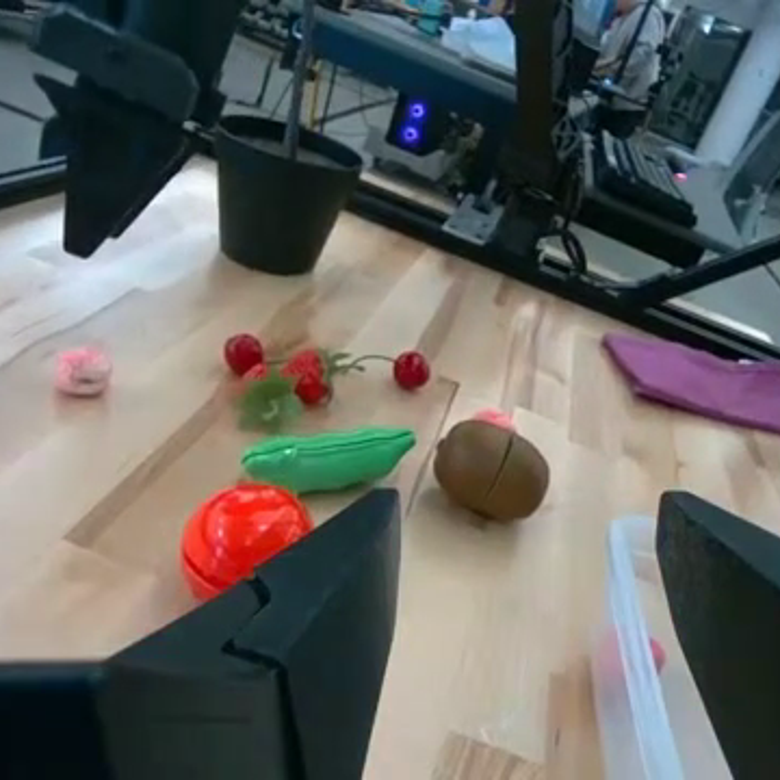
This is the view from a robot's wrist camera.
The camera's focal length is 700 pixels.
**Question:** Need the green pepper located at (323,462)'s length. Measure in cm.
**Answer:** 8.5 centimetres

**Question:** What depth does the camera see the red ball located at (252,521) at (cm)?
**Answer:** 28.5 centimetres

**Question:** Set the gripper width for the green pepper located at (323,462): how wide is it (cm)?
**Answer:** 2.8 centimetres

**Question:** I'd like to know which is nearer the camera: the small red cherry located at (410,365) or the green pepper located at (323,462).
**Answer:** The green pepper

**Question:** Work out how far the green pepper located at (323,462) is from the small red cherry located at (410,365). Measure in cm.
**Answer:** 14.4 centimetres

